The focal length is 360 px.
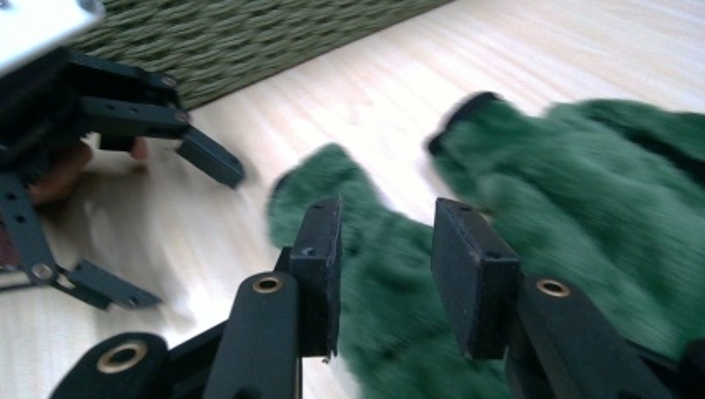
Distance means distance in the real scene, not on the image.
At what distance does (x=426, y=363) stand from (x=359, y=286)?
0.037m

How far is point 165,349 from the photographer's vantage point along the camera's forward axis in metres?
0.056

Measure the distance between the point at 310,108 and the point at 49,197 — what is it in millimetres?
176

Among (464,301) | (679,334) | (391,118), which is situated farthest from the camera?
(391,118)

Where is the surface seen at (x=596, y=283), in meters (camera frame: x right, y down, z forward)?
(0.092, 0.032, 0.135)

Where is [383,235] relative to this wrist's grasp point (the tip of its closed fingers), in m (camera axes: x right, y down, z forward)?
(0.005, 0.009, 0.044)

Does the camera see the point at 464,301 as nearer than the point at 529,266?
Yes

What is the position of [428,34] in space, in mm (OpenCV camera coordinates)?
(66, -144, 313)

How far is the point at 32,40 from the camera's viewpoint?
0.445 feet

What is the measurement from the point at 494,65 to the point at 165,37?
0.237 m

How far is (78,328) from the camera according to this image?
0.186 metres

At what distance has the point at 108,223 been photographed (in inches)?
8.84

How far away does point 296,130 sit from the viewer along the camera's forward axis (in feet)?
0.843

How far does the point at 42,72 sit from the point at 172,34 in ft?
0.298

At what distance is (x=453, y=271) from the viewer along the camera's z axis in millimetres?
85

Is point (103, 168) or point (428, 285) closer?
point (428, 285)

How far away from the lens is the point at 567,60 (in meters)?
0.275

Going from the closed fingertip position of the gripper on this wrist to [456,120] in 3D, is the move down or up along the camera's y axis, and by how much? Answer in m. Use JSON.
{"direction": "up", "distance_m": 0.048}

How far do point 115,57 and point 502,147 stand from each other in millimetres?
239

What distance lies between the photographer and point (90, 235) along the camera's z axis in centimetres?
22.1

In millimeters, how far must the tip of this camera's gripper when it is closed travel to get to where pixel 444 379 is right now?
61

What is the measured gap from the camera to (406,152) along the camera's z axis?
234 mm

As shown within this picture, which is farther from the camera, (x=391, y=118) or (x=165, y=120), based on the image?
(x=391, y=118)

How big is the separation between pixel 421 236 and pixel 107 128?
0.548 ft

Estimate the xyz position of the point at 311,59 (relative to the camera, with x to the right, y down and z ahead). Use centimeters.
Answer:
(-3.4, -11.9, 30.6)

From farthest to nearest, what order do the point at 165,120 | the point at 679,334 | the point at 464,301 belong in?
the point at 165,120
the point at 679,334
the point at 464,301

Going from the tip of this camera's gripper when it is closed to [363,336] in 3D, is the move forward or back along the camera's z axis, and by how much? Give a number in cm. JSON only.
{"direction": "forward", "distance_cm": 2.6}
